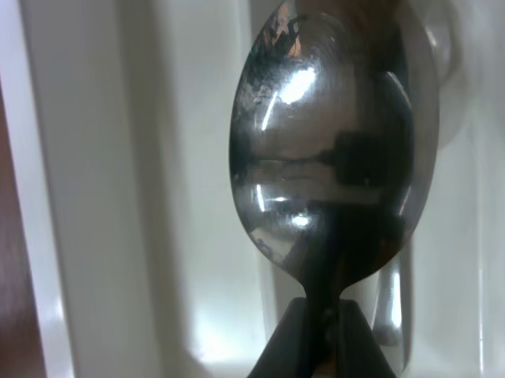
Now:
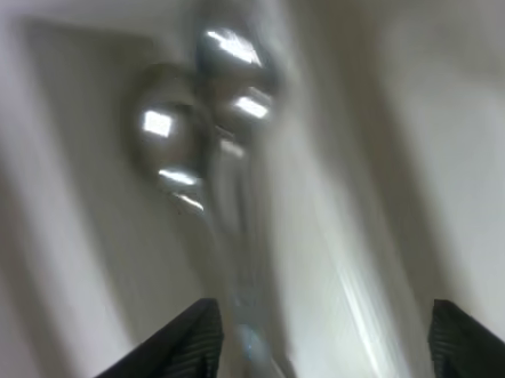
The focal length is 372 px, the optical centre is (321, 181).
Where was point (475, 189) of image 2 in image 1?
out of view
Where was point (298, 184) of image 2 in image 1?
[464, 164]
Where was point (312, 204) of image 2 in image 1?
[471, 189]
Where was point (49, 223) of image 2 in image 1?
[197, 130]
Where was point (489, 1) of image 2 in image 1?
out of view
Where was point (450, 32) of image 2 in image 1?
out of view
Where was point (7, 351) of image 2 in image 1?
[127, 239]
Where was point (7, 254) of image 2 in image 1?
[149, 148]
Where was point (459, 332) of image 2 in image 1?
on the gripper
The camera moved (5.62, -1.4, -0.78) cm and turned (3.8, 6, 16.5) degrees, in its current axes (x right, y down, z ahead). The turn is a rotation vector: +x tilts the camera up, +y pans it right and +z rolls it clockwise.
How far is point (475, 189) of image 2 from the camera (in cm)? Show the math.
In image 1: out of view, so can't triangulate
Depth by eye ~ 17.8 cm
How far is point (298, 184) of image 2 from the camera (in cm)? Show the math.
In image 1: (464, 164)
Lens distortion: small
Corrected for the turn = (464, 164) rotated by (-3.8, -6, -16.5) degrees = (414, 156)
Disparity in x = 414 - 298 = 116 px
Pixels from centre = 414 - 321 = 93 px
Depth = (focal length * move right - pixels from centre * move ahead) / disparity = (372 * 5.62 - 93 * (-0.78)) / 116 = (2090.64 - (-72.54)) / 116 = 2163.18 / 116 = 18.6 cm
